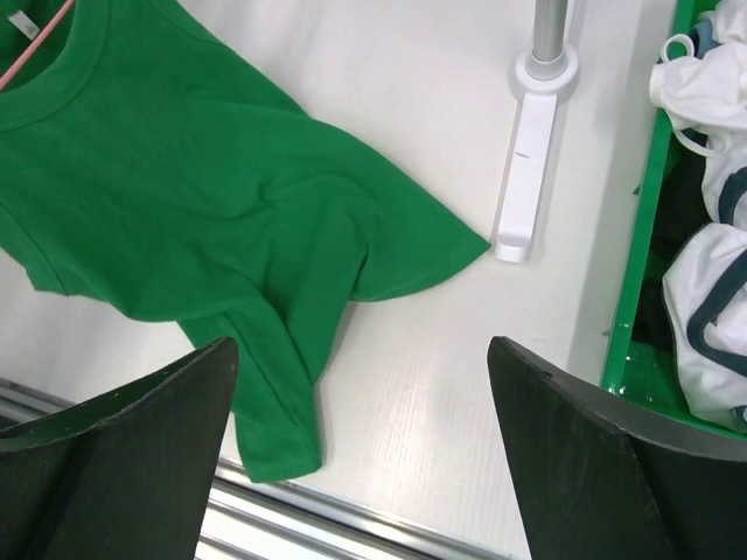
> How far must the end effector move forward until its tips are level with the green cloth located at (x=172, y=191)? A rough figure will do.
That'd be 27 cm.
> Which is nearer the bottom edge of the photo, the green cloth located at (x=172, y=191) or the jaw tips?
The jaw tips are nearer the bottom of the photo than the green cloth located at (x=172, y=191).
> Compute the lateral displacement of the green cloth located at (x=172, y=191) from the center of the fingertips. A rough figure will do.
From here, 19 cm left.
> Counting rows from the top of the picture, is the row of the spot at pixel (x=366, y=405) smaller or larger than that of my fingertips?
The row number is larger for the spot at pixel (x=366, y=405).
